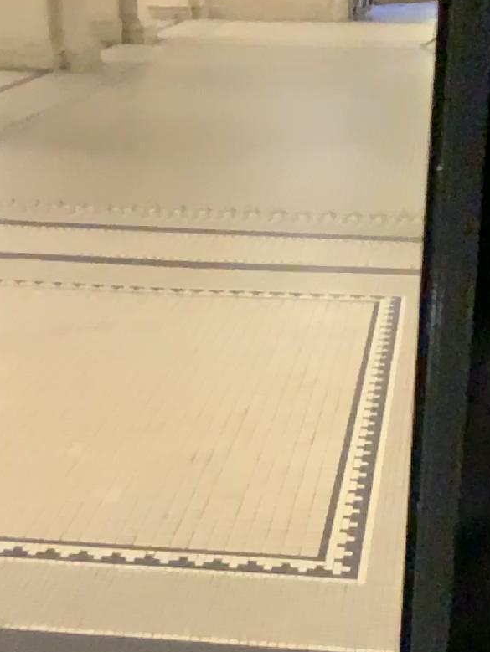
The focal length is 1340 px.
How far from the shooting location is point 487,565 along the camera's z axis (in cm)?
113

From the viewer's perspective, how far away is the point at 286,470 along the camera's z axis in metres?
3.53

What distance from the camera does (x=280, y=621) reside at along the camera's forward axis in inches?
109

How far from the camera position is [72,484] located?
11.4 ft

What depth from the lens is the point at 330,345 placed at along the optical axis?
15.0ft

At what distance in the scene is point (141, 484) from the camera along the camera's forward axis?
3.46 meters

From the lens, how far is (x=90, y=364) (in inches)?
173
